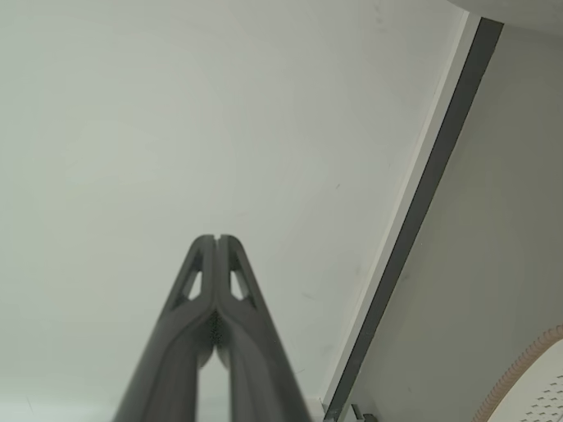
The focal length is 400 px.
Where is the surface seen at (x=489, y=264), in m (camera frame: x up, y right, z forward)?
(-0.086, 0.331, 0.692)

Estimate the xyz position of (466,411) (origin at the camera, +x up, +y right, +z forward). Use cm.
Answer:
(-34.0, 31.0, 71.0)

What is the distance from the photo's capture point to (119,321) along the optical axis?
855 mm

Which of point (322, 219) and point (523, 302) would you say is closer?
point (523, 302)

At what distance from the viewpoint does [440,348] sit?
788mm

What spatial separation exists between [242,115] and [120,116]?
0.203 m

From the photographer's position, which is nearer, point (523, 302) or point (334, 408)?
point (523, 302)

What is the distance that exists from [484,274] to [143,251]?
610mm

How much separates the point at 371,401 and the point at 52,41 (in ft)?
3.347

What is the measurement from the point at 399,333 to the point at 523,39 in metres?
0.598

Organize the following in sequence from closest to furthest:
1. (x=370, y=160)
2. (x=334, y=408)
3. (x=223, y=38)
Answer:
1. (x=223, y=38)
2. (x=370, y=160)
3. (x=334, y=408)

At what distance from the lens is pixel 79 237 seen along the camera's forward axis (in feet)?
2.399

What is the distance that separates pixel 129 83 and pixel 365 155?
42.9cm

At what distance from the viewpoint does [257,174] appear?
737 mm

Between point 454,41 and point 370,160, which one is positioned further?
point 370,160

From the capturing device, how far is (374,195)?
81.2 cm

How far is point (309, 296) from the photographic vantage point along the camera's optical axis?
92.1 cm

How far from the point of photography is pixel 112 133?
64.6 centimetres

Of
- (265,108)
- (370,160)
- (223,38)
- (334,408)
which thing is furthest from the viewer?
(334,408)

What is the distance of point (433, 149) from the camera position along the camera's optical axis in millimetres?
770

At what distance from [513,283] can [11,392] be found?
1112 millimetres

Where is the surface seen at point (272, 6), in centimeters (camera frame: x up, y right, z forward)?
(30.2, -1.5, 60.0)

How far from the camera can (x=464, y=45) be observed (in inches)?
26.88
